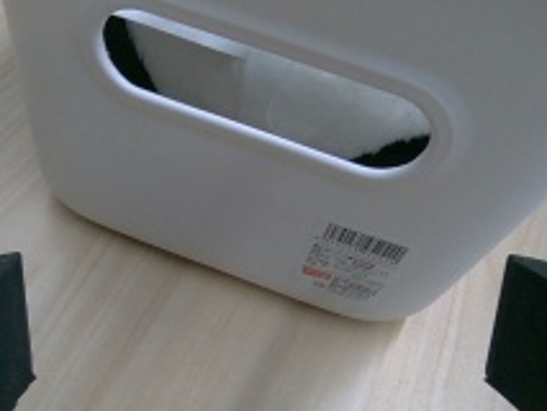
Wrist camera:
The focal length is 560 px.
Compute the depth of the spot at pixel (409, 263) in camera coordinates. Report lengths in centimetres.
18.5 centimetres.
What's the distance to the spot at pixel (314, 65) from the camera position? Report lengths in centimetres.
14.3 centimetres.
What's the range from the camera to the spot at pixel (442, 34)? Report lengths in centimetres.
12.9 centimetres.
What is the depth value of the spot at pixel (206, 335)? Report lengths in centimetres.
20.5 centimetres.
